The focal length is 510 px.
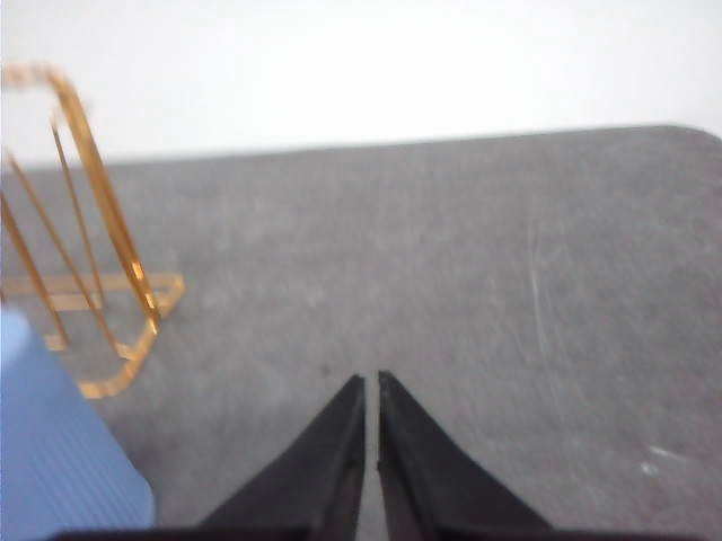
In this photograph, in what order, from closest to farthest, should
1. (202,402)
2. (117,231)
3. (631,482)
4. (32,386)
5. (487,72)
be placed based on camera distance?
(32,386) < (631,482) < (202,402) < (117,231) < (487,72)

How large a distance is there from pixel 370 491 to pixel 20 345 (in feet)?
0.52

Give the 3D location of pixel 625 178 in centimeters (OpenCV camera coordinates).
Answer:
(26.9, -9.6, 54.2)

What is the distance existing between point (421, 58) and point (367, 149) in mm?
133

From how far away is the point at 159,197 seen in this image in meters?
0.59

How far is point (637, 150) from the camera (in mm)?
612

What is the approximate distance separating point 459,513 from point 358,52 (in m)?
0.65

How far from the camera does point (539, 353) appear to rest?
31.6 centimetres

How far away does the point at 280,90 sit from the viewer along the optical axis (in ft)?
2.20

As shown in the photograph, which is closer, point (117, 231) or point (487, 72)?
point (117, 231)

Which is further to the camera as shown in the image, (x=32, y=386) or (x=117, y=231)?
(x=117, y=231)

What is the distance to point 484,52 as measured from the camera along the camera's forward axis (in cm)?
64.3

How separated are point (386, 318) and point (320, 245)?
5.12 inches

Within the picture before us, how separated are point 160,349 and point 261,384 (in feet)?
0.28

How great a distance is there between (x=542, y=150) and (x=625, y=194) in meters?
0.15

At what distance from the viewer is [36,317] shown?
15.35 inches

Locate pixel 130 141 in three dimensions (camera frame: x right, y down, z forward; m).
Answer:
(-0.332, -0.176, 0.708)

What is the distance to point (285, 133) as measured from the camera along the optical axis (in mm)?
699

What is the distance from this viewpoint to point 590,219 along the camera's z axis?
1.529 feet

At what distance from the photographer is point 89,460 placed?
0.21 meters

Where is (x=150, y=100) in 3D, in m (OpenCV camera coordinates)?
(-0.291, -0.223, 0.679)

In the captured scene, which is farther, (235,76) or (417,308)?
(235,76)

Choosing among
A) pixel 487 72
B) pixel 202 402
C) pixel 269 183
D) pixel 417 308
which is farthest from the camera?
pixel 487 72
